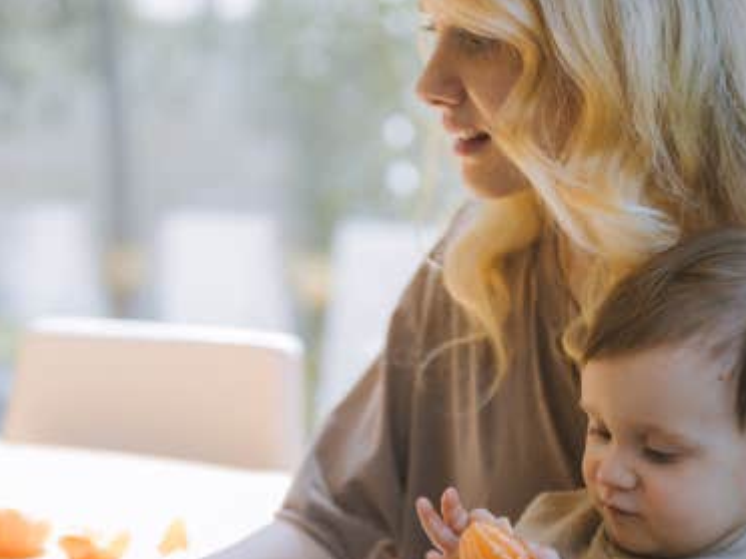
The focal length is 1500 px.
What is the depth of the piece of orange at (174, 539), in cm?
161.7
